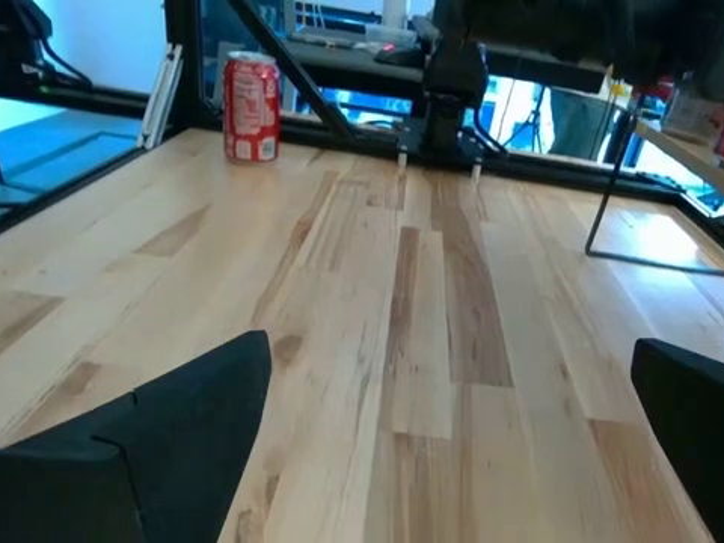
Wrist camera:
Tell me the depth offset from pixel (92,404) to pixel (71,334). Tell me briefly. Along the optical axis, pixel (71,334) is offset behind pixel (92,404) by 4.7 cm.
what is distance of pixel (337,489) to the camera
Tell me briefly. Pixel (337,489) is at a depth of 24.5 cm.
how far away is pixel (71,334) from pixel (566,264)
Tell me briefly. The 3D distance between pixel (566,264) and pixel (71,334) comes to 42.5 cm.
Pixel (566,264) closer than 72 cm to the lens? yes
Please verify whether the lens is less than 20 cm from pixel (24,403). no
What's the distance to pixel (703,362) from the camera position? Tell me briefly. Looking through the camera, pixel (703,362) is about 8.4 cm away.
